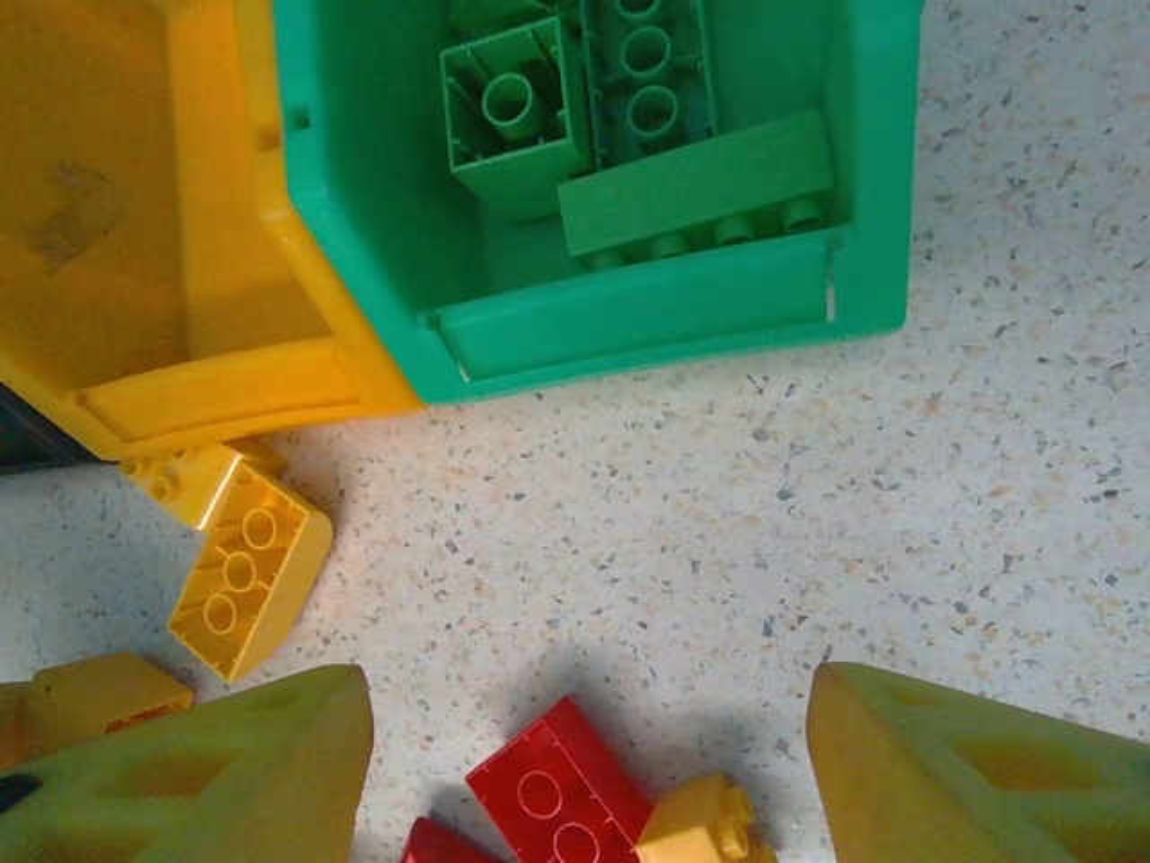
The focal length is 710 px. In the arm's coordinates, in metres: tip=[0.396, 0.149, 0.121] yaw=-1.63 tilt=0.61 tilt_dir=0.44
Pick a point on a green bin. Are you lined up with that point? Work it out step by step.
Green bin: pixel (628, 333)
Going straight down, the gripper lands at: (710, 587)
Gap right in the image ~ -0.012 m
Gap up in the image ~ 0.064 m
Image right, in the arm's axes = (cos(yaw), sin(yaw)) = (cos(-1.63), sin(-1.63)) = (-0.059, -0.998)
Image up, in the arm's axes = (-sin(yaw), cos(yaw)) = (0.998, -0.059)
Move = gap right * image right + gap up * image up = -0.012 * (-0.059, -0.998) + 0.064 * (0.998, -0.059) = (0.065, 0.008) m
New position = tip + move = (0.396, 0.149) + (0.065, 0.008) = (0.461, 0.157) m
Distance to move = sqrt(0.065**2 + 0.008**2) = 0.065 m
Lined up (within 0.02 m)? 0.065 >= 0.02, so no
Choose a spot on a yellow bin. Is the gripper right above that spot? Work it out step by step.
Yellow bin: pixel (214, 387)
Going straight down, the gripper lands at: (710, 587)
Gap right in the image ~ -0.133 m
Gap up in the image ~ 0.057 m
Image right, in the arm's axes = (cos(yaw), sin(yaw)) = (cos(-1.63), sin(-1.63)) = (-0.059, -0.998)
Image up, in the arm's axes = (-sin(yaw), cos(yaw)) = (0.998, -0.059)
Move = gap right * image right + gap up * image up = -0.133 * (-0.059, -0.998) + 0.057 * (0.998, -0.059) = (0.065, 0.129) m
New position = tip + move = (0.396, 0.149) + (0.065, 0.129) = (0.461, 0.278) m
Distance to move = sqrt(0.065**2 + 0.129**2) = 0.144 m
Lined up (within 0.02 m)? 0.144 >= 0.02, so no
